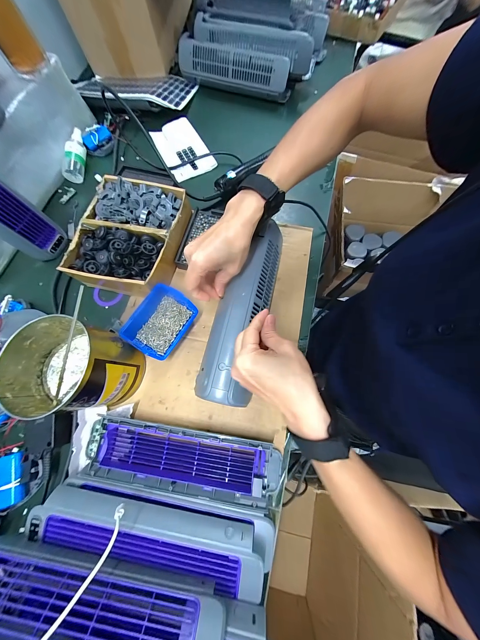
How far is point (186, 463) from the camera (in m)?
0.29
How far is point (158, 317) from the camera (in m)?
0.34
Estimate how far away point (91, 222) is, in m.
0.36
